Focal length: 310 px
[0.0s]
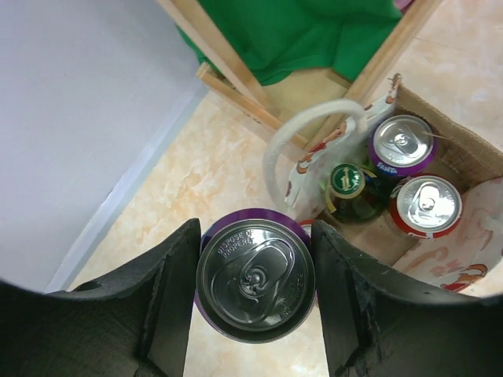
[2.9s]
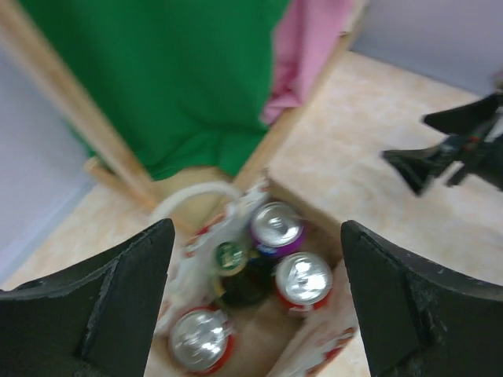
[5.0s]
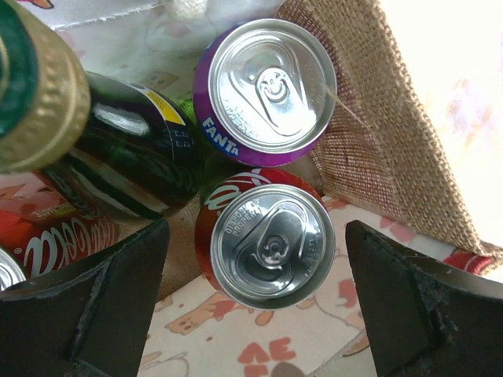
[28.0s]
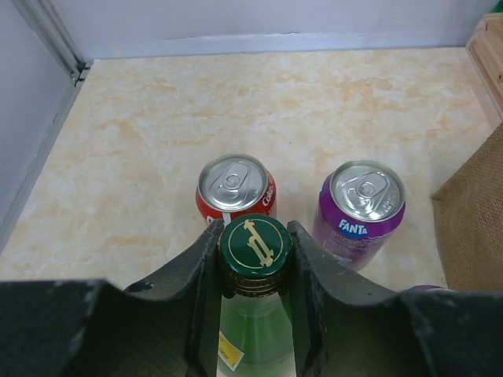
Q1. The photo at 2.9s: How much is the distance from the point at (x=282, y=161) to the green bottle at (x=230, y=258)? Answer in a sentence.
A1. Taking depth into account, the point at (x=282, y=161) and the green bottle at (x=230, y=258) are 286 millimeters apart.

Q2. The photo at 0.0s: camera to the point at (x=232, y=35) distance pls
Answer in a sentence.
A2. The distance from the camera to the point at (x=232, y=35) is 414 millimeters.

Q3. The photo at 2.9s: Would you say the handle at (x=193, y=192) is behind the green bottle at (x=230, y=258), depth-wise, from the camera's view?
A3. no

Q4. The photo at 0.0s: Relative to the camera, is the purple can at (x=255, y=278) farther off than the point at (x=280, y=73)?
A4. no

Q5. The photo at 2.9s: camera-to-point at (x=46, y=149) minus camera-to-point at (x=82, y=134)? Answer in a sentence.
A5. Subtracting the depth of the point at (x=82, y=134) from that of the point at (x=46, y=149) gives 137 millimeters.

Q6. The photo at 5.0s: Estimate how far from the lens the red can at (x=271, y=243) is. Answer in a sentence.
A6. Relative to the camera, the red can at (x=271, y=243) sits at a depth of 131 millimeters.

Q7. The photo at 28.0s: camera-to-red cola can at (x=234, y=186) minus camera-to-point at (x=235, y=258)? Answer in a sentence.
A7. How much farther the red cola can at (x=234, y=186) is than the point at (x=235, y=258) from the camera: 137 millimeters.

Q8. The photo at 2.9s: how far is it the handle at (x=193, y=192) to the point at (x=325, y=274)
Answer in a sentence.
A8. The distance separating the handle at (x=193, y=192) and the point at (x=325, y=274) is roughly 180 millimeters.

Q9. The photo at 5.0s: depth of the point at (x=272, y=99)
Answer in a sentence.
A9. From the lens, the point at (x=272, y=99) is about 124 millimeters away.

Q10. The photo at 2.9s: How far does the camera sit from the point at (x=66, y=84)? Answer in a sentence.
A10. The range from the camera to the point at (x=66, y=84) is 249 millimeters.

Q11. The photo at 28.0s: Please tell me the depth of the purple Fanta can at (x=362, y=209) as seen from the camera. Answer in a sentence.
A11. The purple Fanta can at (x=362, y=209) appears at a camera distance of 219 millimeters.

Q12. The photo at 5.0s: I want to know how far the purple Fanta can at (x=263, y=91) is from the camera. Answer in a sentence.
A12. In camera coordinates, the purple Fanta can at (x=263, y=91) has a depth of 123 millimeters.

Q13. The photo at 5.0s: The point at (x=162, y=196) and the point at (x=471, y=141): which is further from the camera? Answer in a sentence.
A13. Between the point at (x=162, y=196) and the point at (x=471, y=141), the more distant from the lens is the point at (x=471, y=141).

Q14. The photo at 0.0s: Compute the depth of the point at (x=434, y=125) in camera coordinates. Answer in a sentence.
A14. From the lens, the point at (x=434, y=125) is about 284 millimeters away.

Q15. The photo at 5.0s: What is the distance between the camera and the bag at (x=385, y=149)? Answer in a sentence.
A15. Measured from the camera, the bag at (x=385, y=149) is 125 millimeters away.

